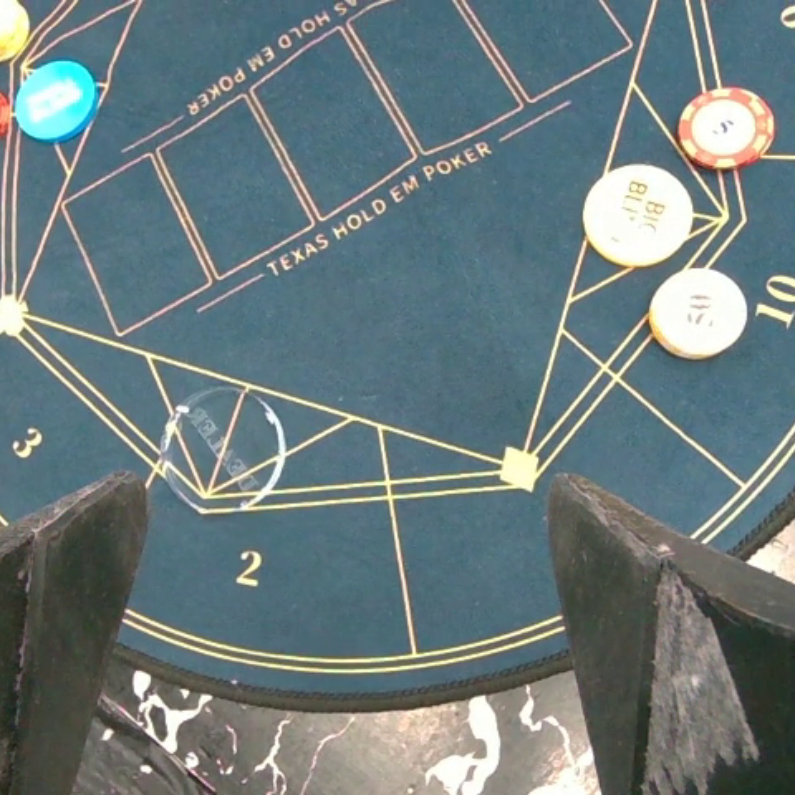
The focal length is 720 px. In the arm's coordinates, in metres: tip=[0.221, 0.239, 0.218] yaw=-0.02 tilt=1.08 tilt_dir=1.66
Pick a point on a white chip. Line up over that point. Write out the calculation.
White chip: pixel (638, 211)
Spot straight below the gripper: (442, 523)
Gap right in the picture ≈ 0.099 m
Gap up in the picture ≈ 0.145 m
Picture right, in the arm's axes = (cos(yaw), sin(yaw)) = (cos(-0.02), sin(-0.02)) = (1.000, -0.020)
Picture up, in the arm's axes = (-sin(yaw), cos(yaw)) = (0.020, 1.000)
Move = gap right · picture right + gap up · picture up = 0.099 · (1.000, -0.020) + 0.145 · (0.020, 1.000) = (0.102, 0.143) m
Target = tip + move = (0.221, 0.239) + (0.102, 0.143) = (0.323, 0.382) m
Length of the move = √(0.102² + 0.143²) = 0.176 m
Lined up to begin with (within 0.02 m)? 0.176 ≥ 0.02, so no
